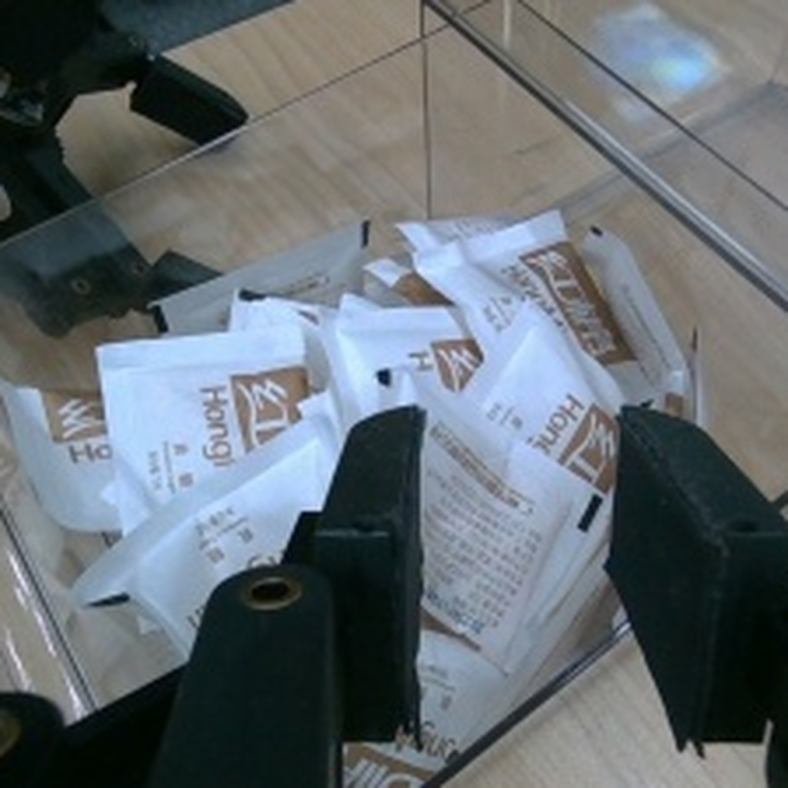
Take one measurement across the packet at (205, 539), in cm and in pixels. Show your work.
Actual size: about 5.3 cm
Edges: (140, 610), (319, 418)
Size in pixels = sqrt((319 - 140)^2 + (610 - 418)^2) = 262 px
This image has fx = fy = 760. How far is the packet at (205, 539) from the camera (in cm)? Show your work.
Depth = focal length * actual size / size in pixels = 760 * 5.3 / 262 = 15.4 cm
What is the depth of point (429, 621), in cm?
16.5
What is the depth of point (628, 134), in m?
0.17
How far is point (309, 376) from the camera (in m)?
0.19
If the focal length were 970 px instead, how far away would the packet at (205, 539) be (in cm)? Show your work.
Depth = focal length * actual size / size in pixels = 970 * 5.3 / 262 = 19.6 cm
